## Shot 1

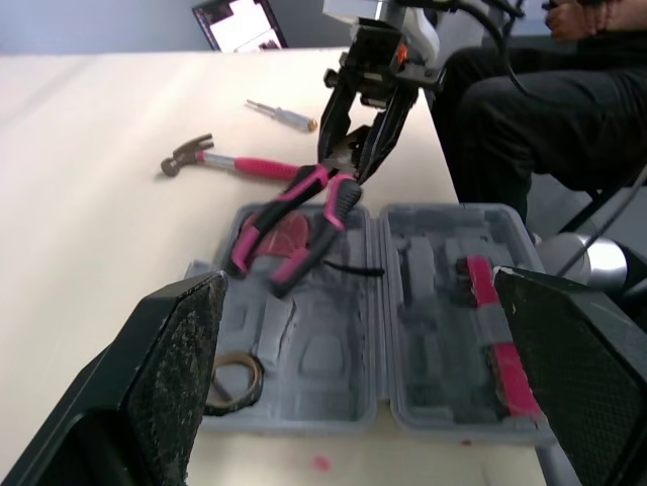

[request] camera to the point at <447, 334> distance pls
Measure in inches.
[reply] About 10.2 in from the camera.
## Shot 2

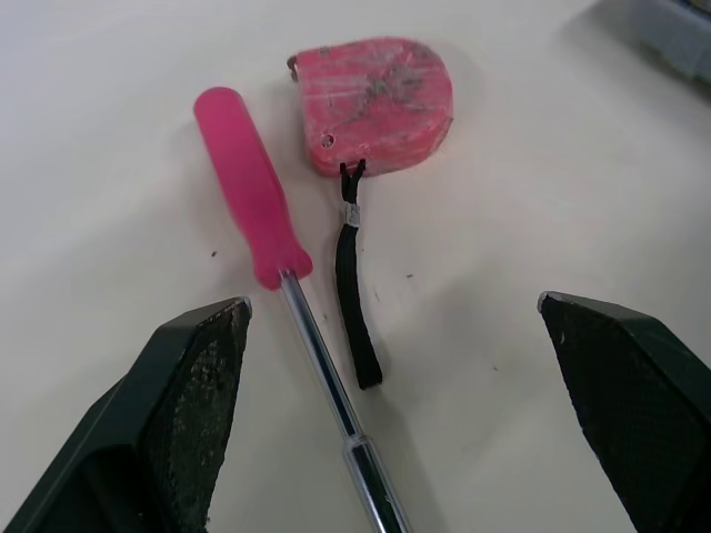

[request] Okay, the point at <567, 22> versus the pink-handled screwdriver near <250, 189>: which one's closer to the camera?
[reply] The closer one is the pink-handled screwdriver near <250, 189>.
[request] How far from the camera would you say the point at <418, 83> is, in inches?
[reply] The depth is 6.1 in.
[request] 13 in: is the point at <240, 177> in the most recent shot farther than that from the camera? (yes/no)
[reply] No.
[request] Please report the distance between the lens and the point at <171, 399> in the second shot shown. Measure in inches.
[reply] I'd say 2.4 in.
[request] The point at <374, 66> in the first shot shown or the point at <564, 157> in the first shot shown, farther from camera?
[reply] That's the point at <564, 157> in the first shot shown.
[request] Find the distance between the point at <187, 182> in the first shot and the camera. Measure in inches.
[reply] Somewhere near 16.6 in.
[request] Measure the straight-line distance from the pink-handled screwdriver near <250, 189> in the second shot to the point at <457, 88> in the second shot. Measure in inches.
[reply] Best guess: 3.7 in.
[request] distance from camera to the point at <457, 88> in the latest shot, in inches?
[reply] The point at <457, 88> in the latest shot sits about 6.9 in away.
